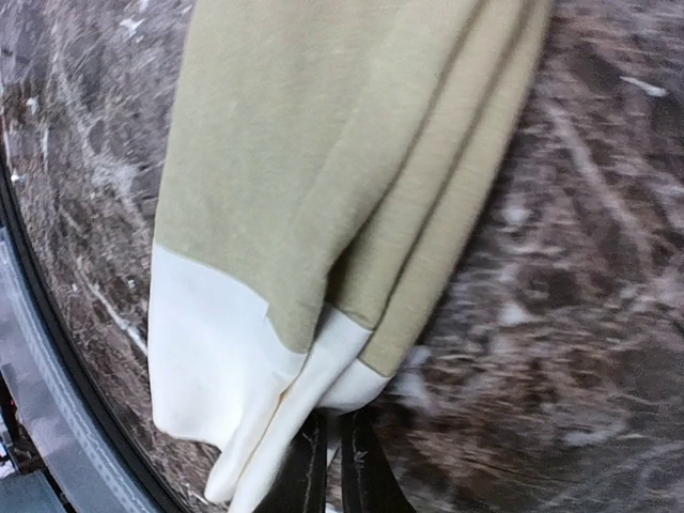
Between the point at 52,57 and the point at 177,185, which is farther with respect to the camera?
the point at 52,57

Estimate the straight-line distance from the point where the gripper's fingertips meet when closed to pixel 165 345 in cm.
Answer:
6.6

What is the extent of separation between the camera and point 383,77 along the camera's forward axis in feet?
0.21

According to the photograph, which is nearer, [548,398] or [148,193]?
[548,398]

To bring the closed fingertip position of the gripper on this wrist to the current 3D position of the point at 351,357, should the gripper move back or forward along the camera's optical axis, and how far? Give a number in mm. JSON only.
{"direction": "back", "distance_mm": 17}

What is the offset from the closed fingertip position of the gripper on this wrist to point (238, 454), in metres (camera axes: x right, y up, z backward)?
(-0.028, -0.006, -0.001)

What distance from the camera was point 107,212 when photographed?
135 millimetres

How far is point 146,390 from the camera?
0.483 ft

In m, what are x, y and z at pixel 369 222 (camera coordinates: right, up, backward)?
(0.007, 0.007, -0.071)

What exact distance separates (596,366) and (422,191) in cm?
5.3

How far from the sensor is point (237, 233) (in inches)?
3.57

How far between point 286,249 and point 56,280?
194 millimetres

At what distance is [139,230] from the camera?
0.12 m

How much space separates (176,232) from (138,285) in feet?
0.15

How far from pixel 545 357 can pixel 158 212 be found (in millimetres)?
113

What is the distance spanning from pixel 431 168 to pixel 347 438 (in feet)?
0.21

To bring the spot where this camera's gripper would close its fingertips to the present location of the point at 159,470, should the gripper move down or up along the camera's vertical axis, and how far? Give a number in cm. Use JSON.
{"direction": "down", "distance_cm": 6.8}

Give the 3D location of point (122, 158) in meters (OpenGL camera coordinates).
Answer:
(-0.082, 0.038, -0.124)

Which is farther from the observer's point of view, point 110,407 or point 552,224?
point 110,407

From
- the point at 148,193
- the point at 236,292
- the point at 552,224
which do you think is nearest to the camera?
the point at 552,224

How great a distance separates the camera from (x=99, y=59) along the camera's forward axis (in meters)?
0.12

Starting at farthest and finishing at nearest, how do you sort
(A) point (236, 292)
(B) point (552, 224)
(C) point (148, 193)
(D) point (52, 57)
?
1. (D) point (52, 57)
2. (C) point (148, 193)
3. (A) point (236, 292)
4. (B) point (552, 224)

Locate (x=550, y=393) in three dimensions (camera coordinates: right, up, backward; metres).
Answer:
(0.049, -0.030, -0.067)

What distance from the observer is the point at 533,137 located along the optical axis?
2.41 inches

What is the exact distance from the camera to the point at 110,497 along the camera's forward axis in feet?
0.77

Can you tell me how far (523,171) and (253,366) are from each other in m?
0.08

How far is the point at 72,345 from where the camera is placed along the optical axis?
7.47 inches
